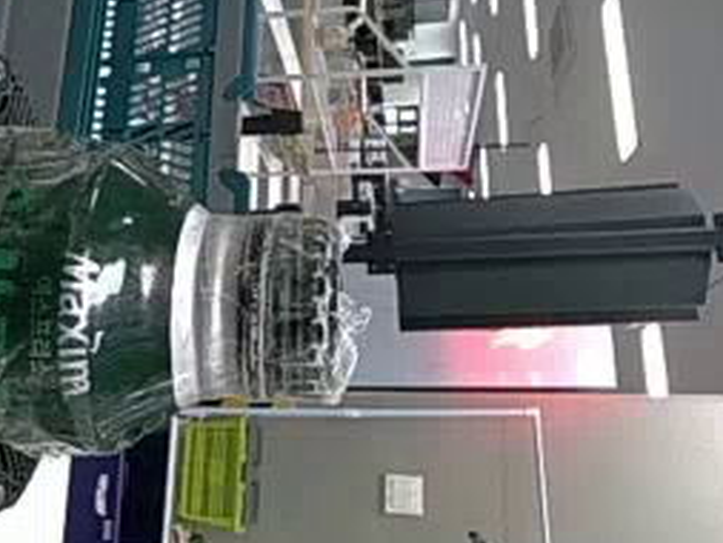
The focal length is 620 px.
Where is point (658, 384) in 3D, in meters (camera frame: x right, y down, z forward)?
(1.655, 0.640, 3.738)

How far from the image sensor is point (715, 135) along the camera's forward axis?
10.793 ft

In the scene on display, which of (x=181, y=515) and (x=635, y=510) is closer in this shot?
(x=181, y=515)

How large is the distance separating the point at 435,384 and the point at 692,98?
238.1 centimetres

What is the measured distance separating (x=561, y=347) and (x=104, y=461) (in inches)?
59.76

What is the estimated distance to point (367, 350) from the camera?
2.26 metres

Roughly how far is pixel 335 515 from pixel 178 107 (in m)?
1.78

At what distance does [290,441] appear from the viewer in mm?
2170

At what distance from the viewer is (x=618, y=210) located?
1570 mm

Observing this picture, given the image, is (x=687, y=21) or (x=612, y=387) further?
(x=687, y=21)

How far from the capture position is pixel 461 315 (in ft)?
5.25

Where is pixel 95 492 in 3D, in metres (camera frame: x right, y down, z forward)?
(-0.734, 0.613, 1.621)

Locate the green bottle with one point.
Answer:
(127, 292)

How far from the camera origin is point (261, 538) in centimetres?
209.4

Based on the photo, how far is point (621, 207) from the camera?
1585 millimetres

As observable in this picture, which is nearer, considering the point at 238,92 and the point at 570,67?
the point at 238,92

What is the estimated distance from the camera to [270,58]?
5.47 meters

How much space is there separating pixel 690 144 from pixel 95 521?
3407 mm
